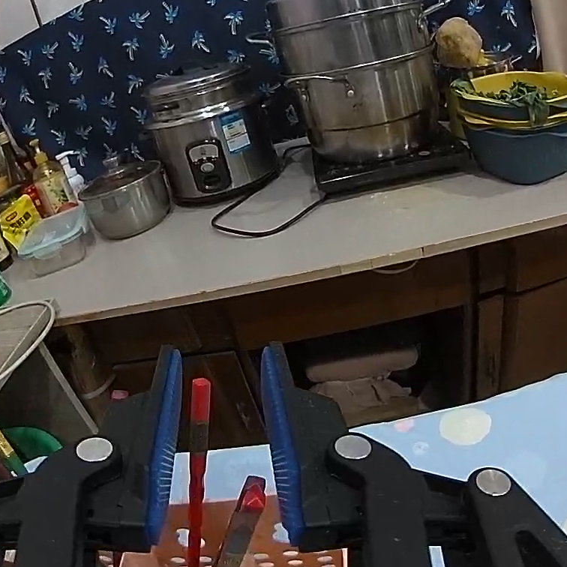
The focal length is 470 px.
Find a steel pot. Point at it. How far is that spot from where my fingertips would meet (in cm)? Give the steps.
Where the fingertips would meet: at (223, 374), depth: about 12.9 cm
Steel pot: at (127, 200), depth: about 90.9 cm
Forward = object depth - fingertip depth = 90.9 - 12.9 = 78.0 cm
Right of the fingertips: about -18.5 cm
Down from the fingertips: about -12.7 cm
Straight-line distance = sqrt(forward^2 + right^2 + down^2) = sqrt(78.0^2 + (-18.5)^2 + (-12.7)^2) = 81.2 cm
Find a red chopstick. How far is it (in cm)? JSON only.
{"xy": [202, 390], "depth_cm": 20.8}
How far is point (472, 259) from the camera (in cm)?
70.3
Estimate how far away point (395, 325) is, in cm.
110.5
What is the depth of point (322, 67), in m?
0.71
